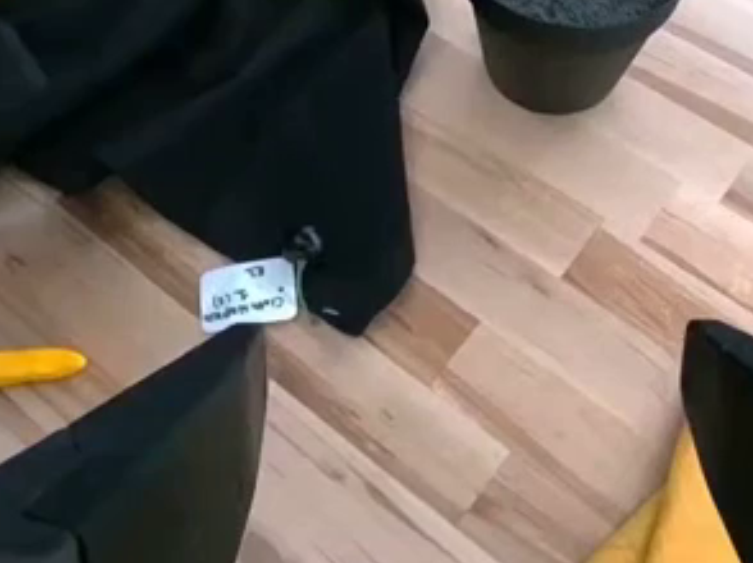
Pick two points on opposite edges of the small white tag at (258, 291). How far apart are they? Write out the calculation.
Actual span ≈ 5.1 cm
Endpoints: (200, 301), (296, 286)
Apparent span = √((296 - 200)² + (301 - 286)²) = 97 px
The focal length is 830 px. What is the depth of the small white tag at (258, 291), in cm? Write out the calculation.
Distance = focal length × actual span / apparent span = 830 × 5.1 / 97 = 43.6 cm
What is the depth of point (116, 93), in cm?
48.0
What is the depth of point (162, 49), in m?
0.486
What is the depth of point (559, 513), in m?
0.382
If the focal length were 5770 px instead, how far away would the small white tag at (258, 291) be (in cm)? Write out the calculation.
Distance = focal length × actual span / apparent span = 5770 × 5.1 / 97 = 303.4 cm
